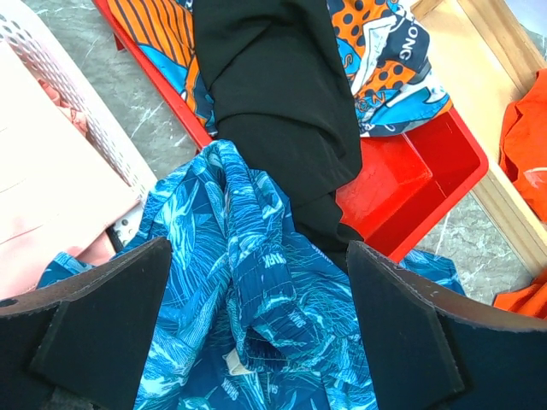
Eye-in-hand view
For the fingertips, which is closer: the basket seen at (23,30) or the multicolour cloth seen at (397,91)?
=> the basket
